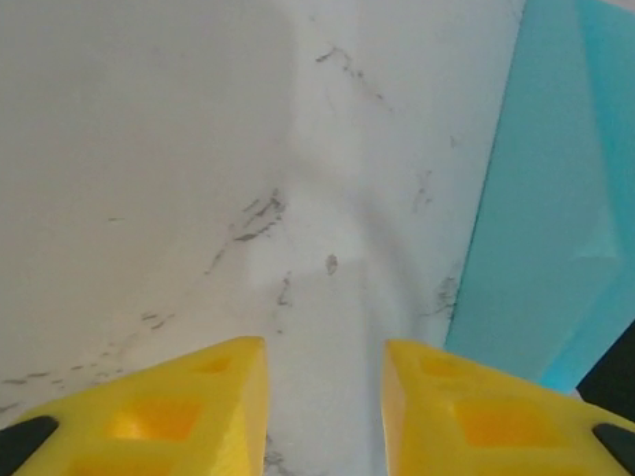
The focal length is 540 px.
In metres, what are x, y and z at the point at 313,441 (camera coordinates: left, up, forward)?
(0.001, -0.052, 0.141)

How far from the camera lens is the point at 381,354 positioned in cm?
15.5

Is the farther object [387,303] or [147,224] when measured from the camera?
[387,303]

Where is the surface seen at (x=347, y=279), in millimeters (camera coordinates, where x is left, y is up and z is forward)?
(-8, -10, 135)

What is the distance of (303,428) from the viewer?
0.137m

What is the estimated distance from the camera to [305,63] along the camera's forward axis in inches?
4.24

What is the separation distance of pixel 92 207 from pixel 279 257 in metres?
0.043

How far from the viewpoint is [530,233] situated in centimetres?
15.5

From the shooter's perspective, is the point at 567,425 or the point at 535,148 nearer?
the point at 567,425

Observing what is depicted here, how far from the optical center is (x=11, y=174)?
0.074m

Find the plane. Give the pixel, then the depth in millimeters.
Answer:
[597,188], 142 millimeters

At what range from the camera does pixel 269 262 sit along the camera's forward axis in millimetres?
114

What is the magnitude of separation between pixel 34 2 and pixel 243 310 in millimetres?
67

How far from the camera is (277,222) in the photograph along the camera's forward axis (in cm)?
11.3

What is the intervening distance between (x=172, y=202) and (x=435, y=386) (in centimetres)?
5.3

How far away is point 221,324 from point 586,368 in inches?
4.22

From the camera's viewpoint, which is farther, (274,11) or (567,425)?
(274,11)

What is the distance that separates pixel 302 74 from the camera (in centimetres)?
10.8
